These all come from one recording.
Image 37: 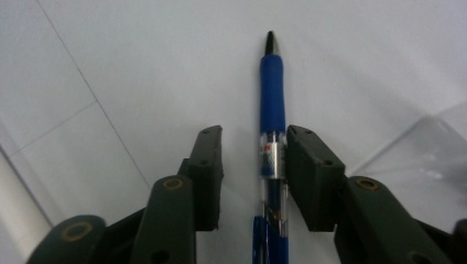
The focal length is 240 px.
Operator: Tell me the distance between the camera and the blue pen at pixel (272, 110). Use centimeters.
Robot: 9.5cm.
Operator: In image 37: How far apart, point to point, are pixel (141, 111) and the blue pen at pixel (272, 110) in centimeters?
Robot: 6.7cm.
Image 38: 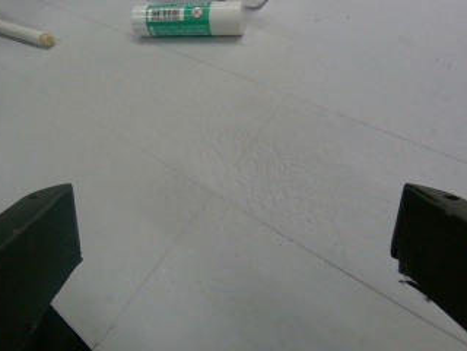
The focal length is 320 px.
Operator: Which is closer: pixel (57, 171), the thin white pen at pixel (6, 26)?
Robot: Pixel (57, 171).
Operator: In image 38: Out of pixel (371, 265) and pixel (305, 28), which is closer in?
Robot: Pixel (371, 265).
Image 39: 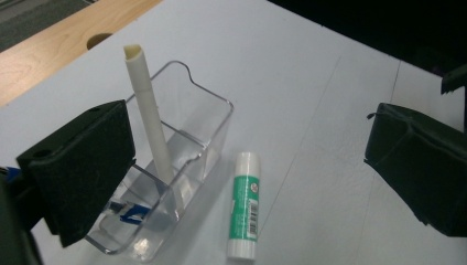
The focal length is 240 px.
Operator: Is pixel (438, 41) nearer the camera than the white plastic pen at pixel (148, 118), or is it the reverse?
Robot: The white plastic pen at pixel (148, 118).
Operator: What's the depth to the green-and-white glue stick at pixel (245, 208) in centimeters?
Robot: 21.3cm.
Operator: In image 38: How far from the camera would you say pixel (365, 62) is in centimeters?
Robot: 24.0cm.
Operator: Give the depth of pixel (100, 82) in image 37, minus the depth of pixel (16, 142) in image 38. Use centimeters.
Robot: -11.5cm.
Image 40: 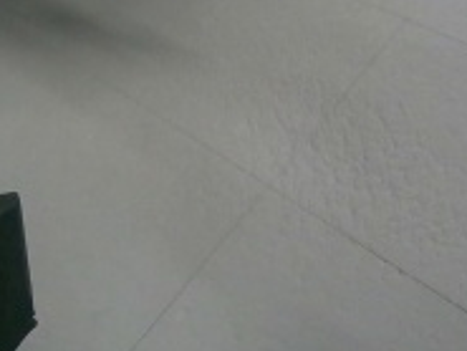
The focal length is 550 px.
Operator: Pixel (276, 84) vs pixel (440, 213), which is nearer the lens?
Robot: Pixel (440, 213).
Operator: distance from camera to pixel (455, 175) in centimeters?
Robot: 18.8cm.
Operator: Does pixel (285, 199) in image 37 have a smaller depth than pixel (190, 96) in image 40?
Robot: Yes.
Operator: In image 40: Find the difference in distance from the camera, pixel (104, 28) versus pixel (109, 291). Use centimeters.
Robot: 6.3cm.
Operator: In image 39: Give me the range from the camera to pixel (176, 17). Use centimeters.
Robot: 38.3cm.
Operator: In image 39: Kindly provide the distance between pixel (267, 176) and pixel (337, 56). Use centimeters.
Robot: 25.3cm.
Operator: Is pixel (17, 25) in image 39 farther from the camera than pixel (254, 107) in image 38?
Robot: Yes.
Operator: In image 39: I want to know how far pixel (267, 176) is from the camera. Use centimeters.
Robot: 26.0cm.
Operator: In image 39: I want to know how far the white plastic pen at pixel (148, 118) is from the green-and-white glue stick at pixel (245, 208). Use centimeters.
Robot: 11.4cm.
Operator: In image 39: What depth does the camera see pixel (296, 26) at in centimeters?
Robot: 41.8cm.
